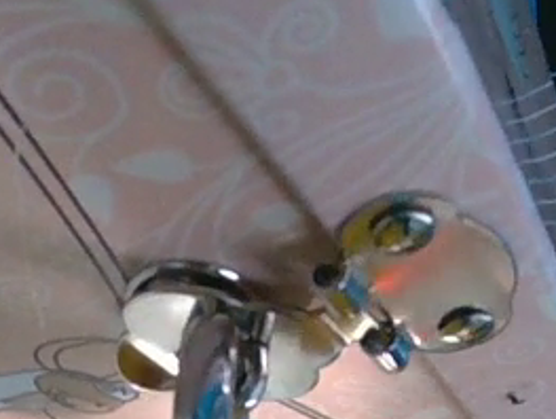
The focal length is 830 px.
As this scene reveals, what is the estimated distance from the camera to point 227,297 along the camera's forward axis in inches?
2.53

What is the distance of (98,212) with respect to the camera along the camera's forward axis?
0.059 m

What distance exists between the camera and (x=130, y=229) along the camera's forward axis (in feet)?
0.200

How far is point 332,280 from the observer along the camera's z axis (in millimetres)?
65

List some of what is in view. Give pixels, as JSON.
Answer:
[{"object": "hasp", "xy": [425, 274]}]

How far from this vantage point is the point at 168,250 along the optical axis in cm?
6.3

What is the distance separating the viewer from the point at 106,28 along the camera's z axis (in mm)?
46

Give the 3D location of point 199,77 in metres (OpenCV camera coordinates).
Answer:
(-0.005, -0.008, 0.048)

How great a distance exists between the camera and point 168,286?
0.209 ft

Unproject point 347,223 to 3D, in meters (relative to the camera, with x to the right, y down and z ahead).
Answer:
(0.005, 0.001, 0.059)

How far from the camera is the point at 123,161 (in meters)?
0.055
